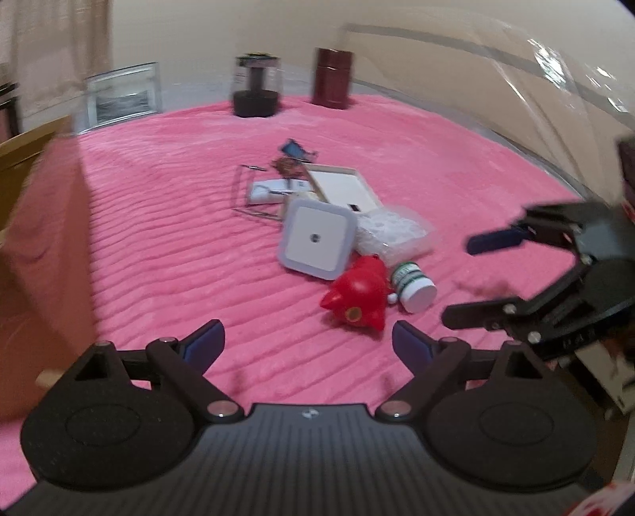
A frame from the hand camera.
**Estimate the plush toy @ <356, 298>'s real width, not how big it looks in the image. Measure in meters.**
About 0.043 m across.

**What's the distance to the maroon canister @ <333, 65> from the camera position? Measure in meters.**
It's roughly 0.696 m from the lens.

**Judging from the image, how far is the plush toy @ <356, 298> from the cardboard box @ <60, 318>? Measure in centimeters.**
19.8 cm or so.

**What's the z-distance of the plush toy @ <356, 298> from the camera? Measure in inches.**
8.2 in.

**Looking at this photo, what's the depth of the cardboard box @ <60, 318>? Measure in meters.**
The cardboard box @ <60, 318> sits about 0.123 m away.

